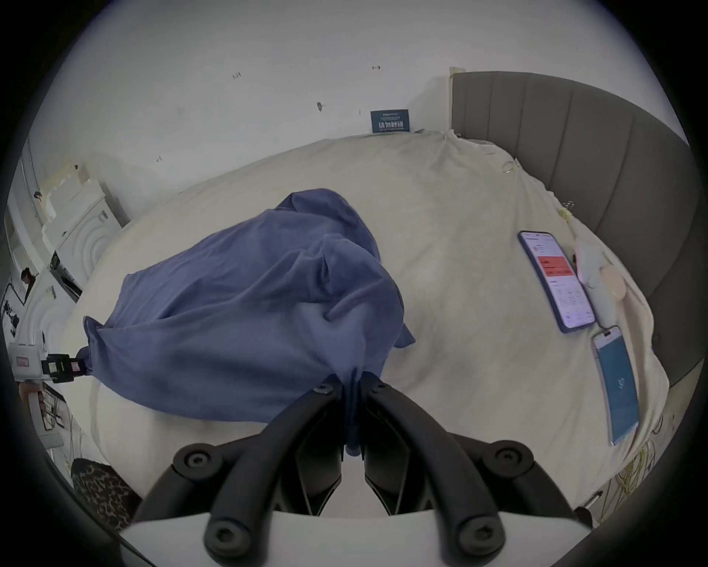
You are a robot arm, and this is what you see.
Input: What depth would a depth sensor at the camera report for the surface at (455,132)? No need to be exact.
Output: 66 centimetres
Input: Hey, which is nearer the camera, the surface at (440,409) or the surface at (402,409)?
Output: The surface at (402,409)
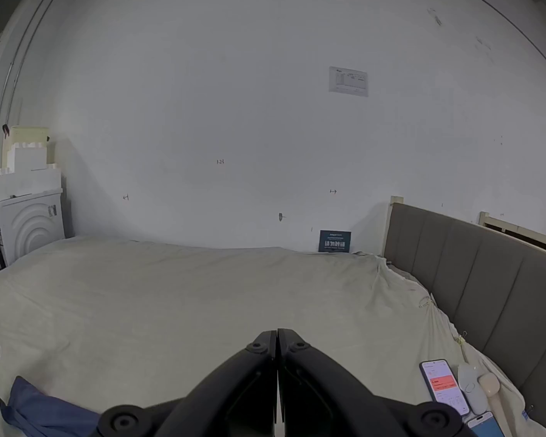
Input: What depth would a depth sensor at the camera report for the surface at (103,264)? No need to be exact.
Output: 78 centimetres
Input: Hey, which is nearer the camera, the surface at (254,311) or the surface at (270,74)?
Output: The surface at (254,311)
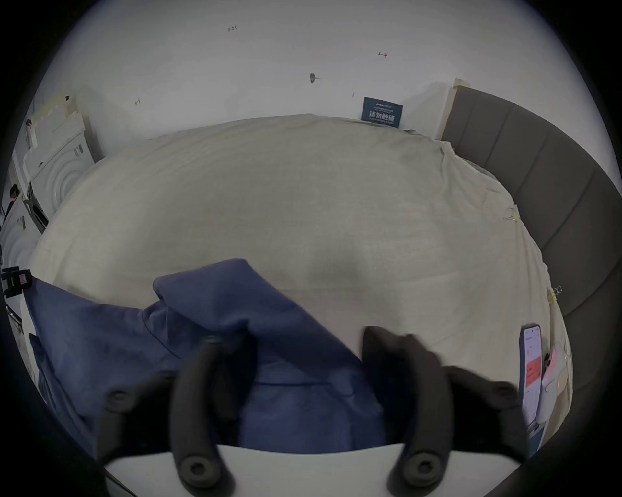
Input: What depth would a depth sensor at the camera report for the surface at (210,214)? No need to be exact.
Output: 23 centimetres
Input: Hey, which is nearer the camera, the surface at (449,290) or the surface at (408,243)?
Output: The surface at (449,290)
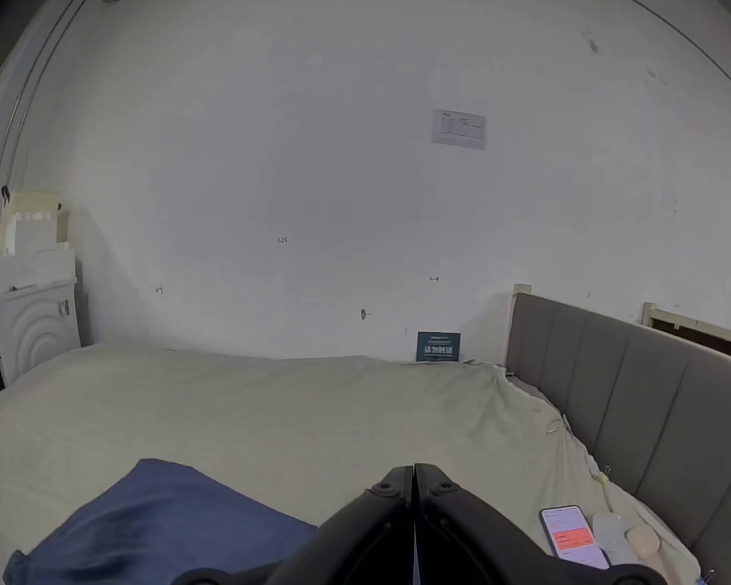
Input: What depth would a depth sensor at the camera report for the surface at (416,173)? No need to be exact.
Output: 114 centimetres
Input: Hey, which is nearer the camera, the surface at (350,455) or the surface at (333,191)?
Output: The surface at (350,455)
